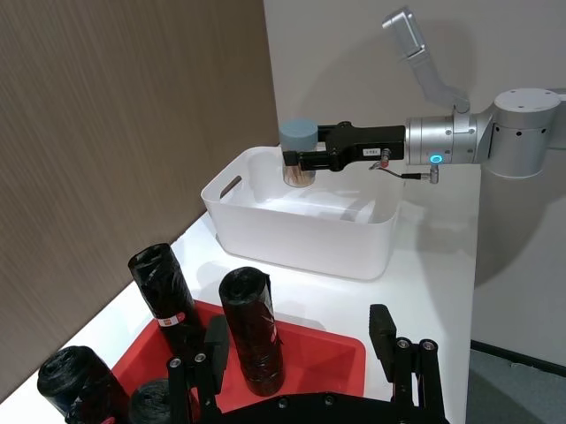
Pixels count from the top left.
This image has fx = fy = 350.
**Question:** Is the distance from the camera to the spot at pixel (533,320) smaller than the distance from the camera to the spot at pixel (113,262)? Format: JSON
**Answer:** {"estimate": false}

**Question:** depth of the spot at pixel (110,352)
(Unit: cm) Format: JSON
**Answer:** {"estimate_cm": 46.6}

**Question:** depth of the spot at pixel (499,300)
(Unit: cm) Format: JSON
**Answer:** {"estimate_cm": 93.6}

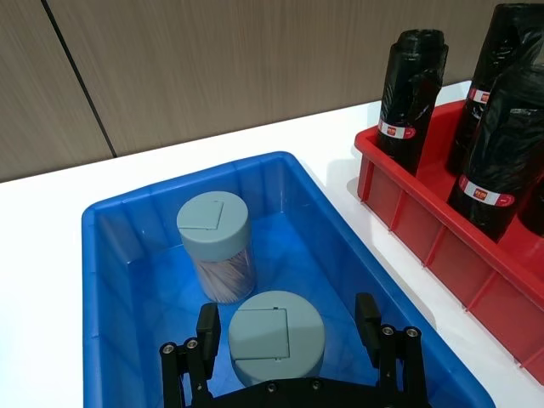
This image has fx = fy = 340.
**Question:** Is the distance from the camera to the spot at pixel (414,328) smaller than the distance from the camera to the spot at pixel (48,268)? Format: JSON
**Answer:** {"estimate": true}

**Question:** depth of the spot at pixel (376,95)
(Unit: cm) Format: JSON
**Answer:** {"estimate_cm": 50.9}

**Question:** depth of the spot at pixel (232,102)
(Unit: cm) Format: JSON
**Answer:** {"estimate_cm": 43.3}

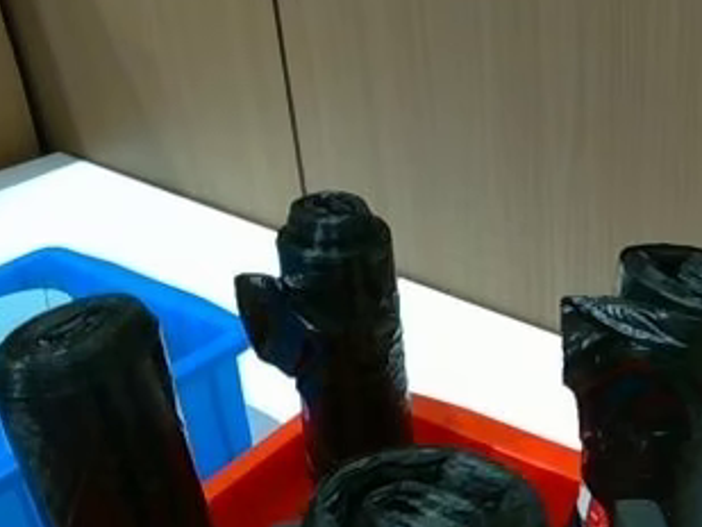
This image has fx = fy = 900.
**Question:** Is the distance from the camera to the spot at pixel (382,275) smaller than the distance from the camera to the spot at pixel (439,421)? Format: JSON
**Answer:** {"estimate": true}

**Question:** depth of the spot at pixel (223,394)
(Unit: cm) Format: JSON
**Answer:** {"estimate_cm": 41.9}

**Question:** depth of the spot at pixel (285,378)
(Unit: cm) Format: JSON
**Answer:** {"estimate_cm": 50.6}

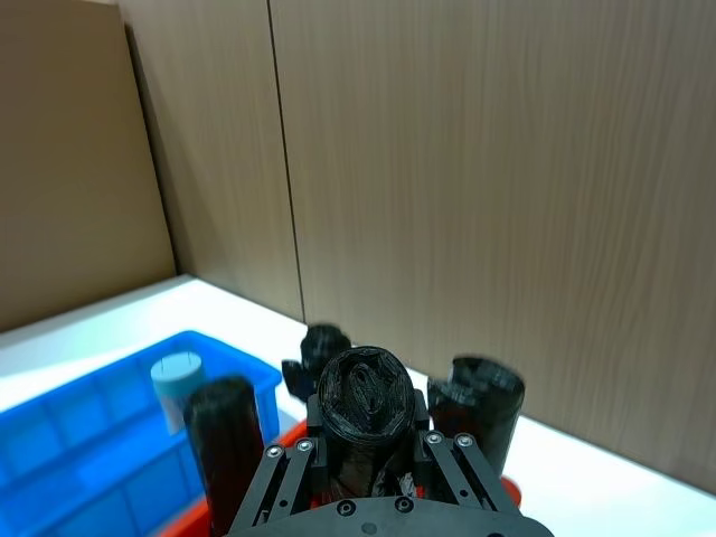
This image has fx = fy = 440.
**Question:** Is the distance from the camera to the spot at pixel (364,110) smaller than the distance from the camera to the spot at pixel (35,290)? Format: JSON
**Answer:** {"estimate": true}

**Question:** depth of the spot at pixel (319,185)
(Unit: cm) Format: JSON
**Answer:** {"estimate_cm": 57.4}

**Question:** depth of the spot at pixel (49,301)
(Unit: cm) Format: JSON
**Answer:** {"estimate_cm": 77.9}

